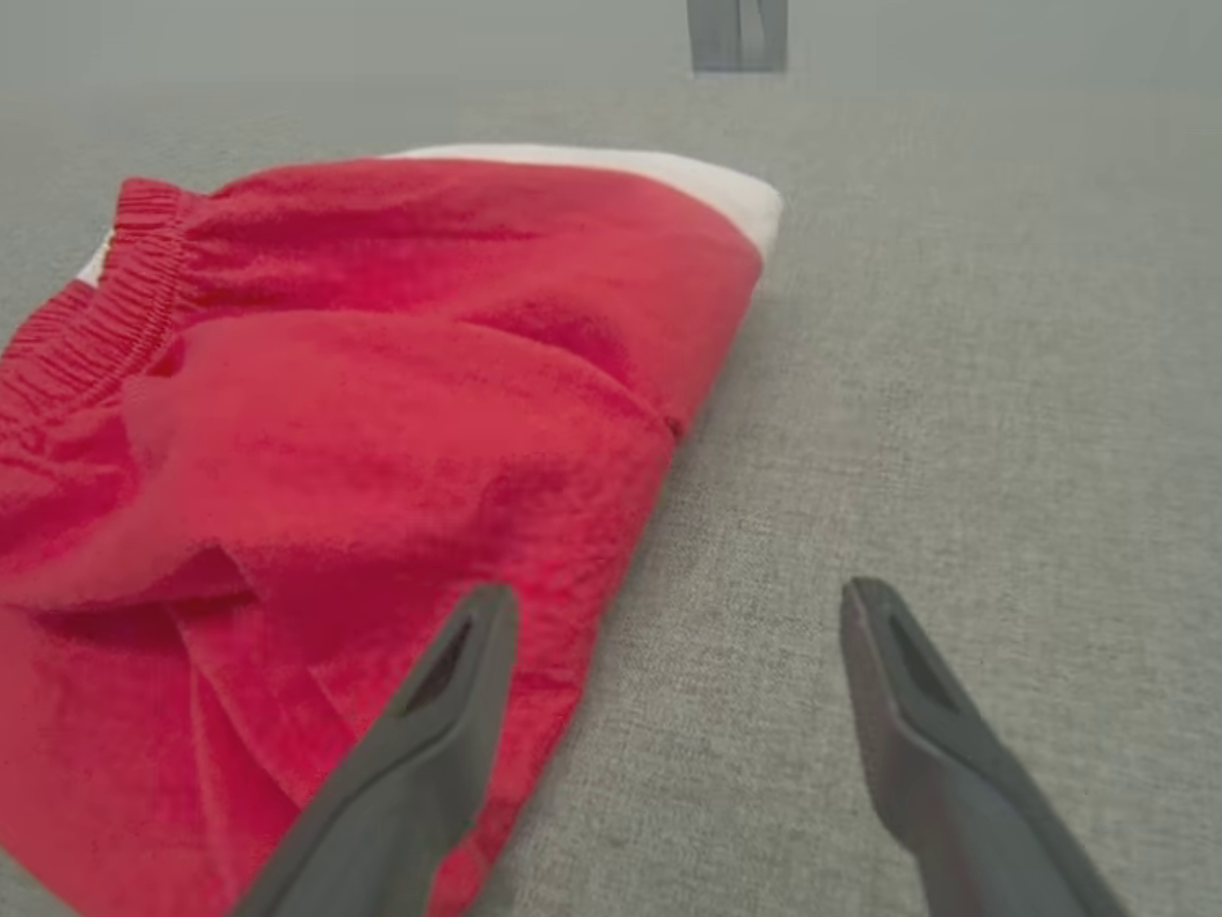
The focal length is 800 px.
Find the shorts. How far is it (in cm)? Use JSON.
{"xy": [307, 434], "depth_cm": 12.9}
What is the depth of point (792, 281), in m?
0.219
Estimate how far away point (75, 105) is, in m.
0.405
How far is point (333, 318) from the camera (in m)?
0.145
